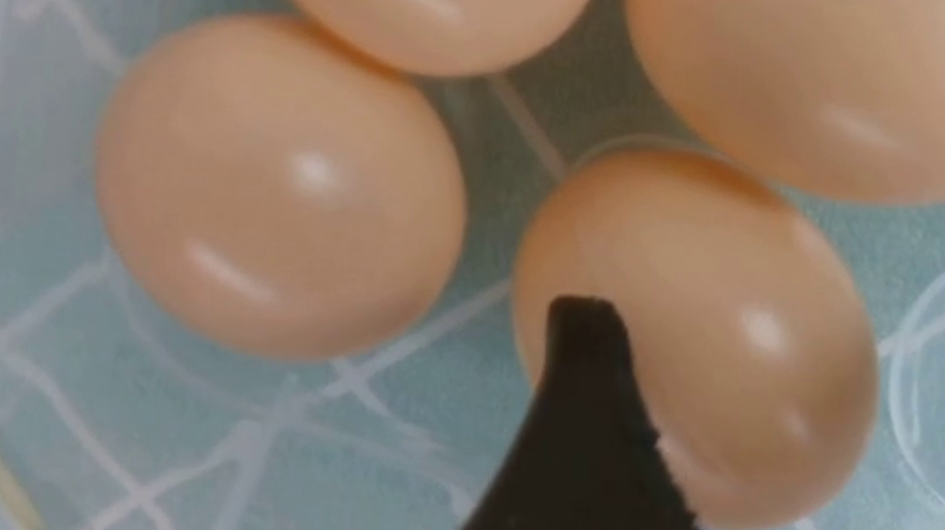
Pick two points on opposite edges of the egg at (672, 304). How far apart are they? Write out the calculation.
Physical size ≈ 4.9 cm
Edge pixels: (548, 201), (858, 457)
Apparent size = √((858 − 548)² + (457 − 201)²) = 402 px
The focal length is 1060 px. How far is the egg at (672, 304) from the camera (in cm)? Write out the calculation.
Distance from the camera = focal length × physical size / apparent size = 1060 × 4.9 / 402 = 12.9 cm
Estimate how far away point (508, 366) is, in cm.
17.5
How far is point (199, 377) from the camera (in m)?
0.18
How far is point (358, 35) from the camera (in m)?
0.12
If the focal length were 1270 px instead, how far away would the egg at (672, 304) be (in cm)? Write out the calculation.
Distance from the camera = focal length × physical size / apparent size = 1270 × 4.9 / 402 = 15.5 cm
